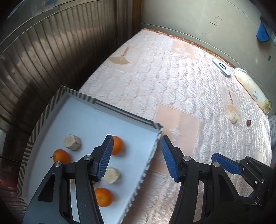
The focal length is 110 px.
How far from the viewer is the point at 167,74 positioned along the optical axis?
26.7cm

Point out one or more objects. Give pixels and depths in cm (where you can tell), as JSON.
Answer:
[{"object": "dark slatted wall", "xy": [52, 60], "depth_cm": 20.0}, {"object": "long plastic bag", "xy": [250, 86]}, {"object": "pink quilt", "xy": [172, 86], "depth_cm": 24.9}, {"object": "small red fruit", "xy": [248, 122]}]

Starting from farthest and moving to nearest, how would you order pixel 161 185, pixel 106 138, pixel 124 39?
pixel 124 39, pixel 161 185, pixel 106 138

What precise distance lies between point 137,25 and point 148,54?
0.428m

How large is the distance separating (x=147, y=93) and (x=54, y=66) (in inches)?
11.01

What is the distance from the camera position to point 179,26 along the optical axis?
18.55 inches

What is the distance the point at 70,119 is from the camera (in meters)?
0.193

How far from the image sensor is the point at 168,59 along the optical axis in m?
0.304

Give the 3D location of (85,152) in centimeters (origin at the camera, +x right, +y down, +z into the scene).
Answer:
(-9.1, 7.1, 16.6)

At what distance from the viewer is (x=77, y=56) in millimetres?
293

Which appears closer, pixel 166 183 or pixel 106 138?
pixel 106 138

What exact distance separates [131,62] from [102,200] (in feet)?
1.067

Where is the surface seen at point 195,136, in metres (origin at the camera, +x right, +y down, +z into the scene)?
(0.122, 0.049, 0.191)

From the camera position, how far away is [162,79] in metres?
0.260

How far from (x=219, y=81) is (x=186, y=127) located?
260mm

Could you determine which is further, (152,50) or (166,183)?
(152,50)

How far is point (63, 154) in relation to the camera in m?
0.139

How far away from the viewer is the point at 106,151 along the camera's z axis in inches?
3.60
